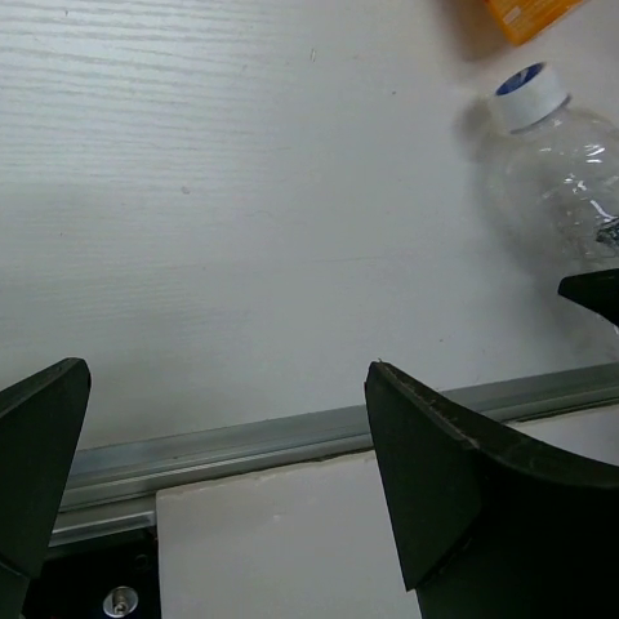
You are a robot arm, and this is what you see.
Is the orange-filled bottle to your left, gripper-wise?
no

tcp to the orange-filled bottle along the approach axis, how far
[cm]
18.7

